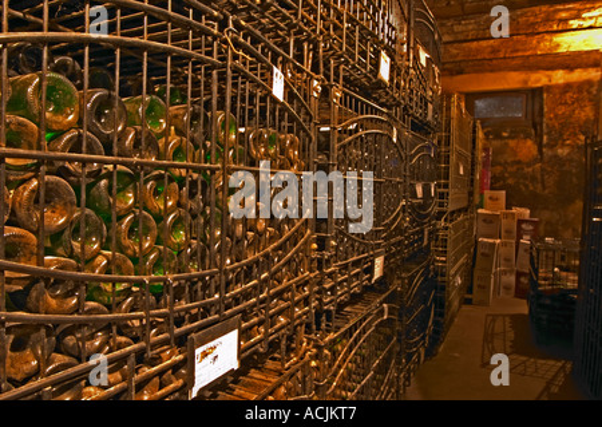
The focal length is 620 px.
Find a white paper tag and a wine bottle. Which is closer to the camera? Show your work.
White paper tag: pixel (214, 359), depth: about 110.4 cm
Wine bottle: pixel (54, 101), depth: about 92.4 cm
Compare the depths: 92.4 < 110.4
Closer to the camera: wine bottle
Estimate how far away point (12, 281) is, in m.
0.891
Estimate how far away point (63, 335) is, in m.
0.938
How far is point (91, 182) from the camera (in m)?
0.985
